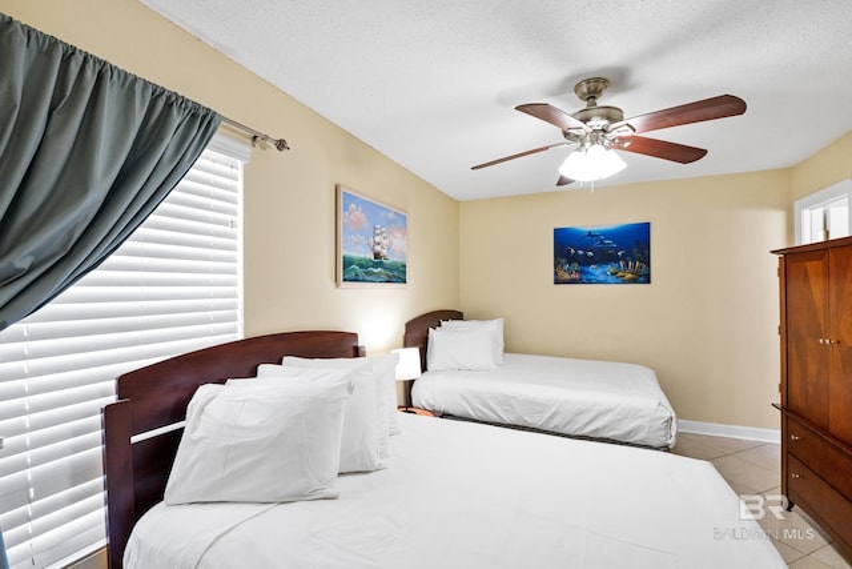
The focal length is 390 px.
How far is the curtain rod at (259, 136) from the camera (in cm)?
191.9
